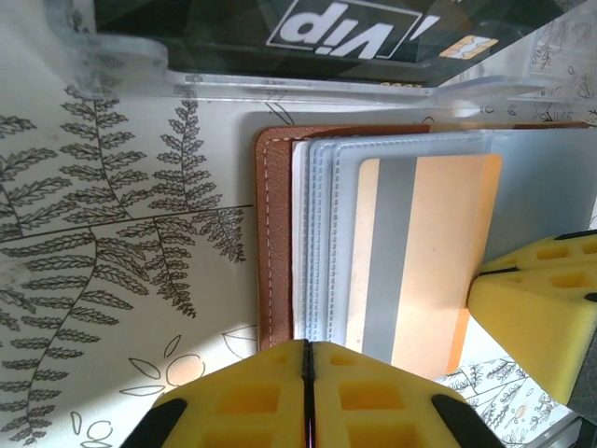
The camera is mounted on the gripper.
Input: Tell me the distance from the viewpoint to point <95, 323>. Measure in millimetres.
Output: Approximately 85mm
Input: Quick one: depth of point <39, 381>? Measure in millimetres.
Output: Approximately 82mm
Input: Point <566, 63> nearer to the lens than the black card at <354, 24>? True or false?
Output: False
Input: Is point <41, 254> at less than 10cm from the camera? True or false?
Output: True
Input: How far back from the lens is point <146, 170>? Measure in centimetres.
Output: Approximately 8.1cm
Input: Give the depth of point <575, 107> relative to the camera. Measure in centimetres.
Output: Approximately 15.8cm
